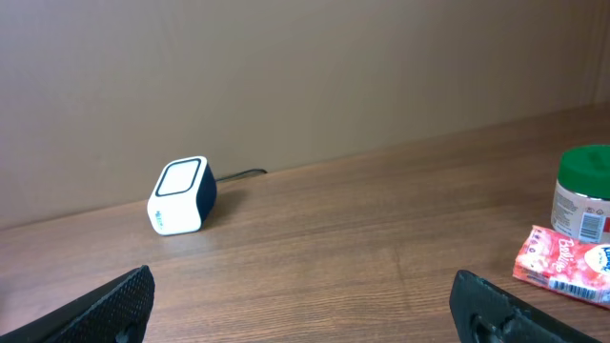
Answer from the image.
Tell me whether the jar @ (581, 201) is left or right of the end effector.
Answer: Right
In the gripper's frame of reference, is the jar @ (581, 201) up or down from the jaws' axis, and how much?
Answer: Down 7 centimeters
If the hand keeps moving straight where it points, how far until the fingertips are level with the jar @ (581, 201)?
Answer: Approx. 17 centimeters
